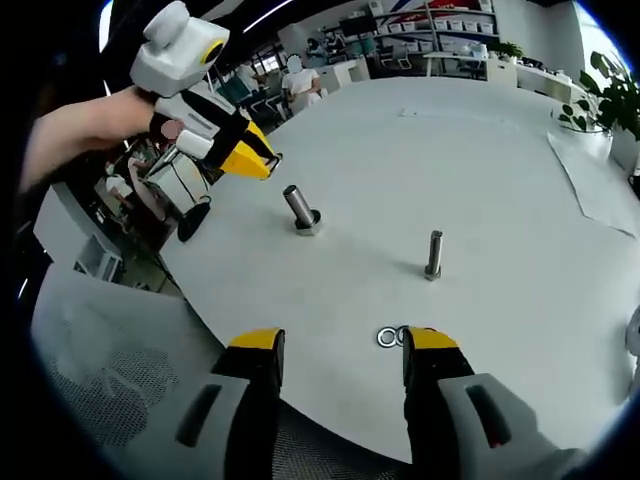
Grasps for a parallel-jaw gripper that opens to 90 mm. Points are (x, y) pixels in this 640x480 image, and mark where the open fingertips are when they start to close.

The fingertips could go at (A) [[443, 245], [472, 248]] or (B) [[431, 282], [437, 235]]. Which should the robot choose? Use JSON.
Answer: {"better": "B", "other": "finger_hits_object"}

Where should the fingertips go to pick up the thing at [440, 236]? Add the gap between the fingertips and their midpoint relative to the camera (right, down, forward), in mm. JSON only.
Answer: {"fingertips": [[419, 256], [449, 257]], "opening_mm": 27, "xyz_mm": [85, 16, 168]}

